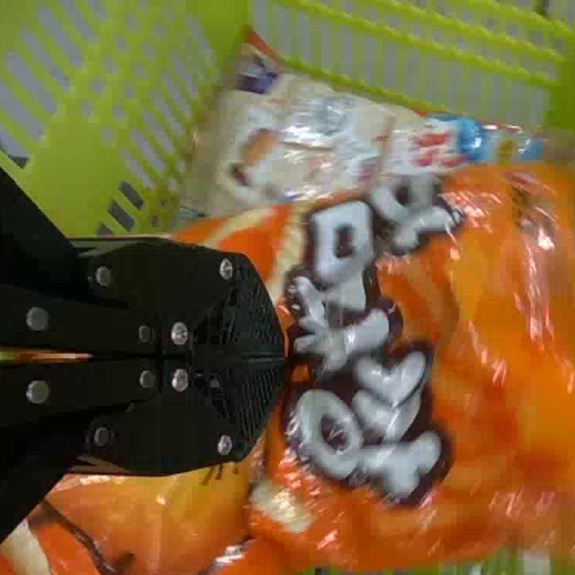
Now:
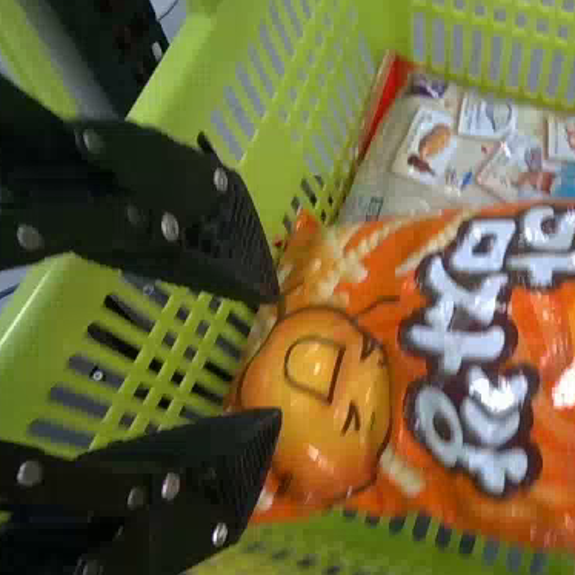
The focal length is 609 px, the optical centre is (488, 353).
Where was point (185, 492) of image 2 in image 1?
on the gripper
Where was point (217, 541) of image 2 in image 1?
on the gripper
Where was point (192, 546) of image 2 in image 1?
on the gripper
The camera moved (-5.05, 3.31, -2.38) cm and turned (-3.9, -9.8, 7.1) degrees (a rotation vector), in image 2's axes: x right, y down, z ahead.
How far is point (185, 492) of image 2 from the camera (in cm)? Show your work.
Same point in image 1: it moves with the camera, so can't triangulate
Estimated depth: about 13.5 cm
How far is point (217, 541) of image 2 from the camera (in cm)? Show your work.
Same point in image 1: it moves with the camera, so can't triangulate
Estimated depth: about 14.6 cm
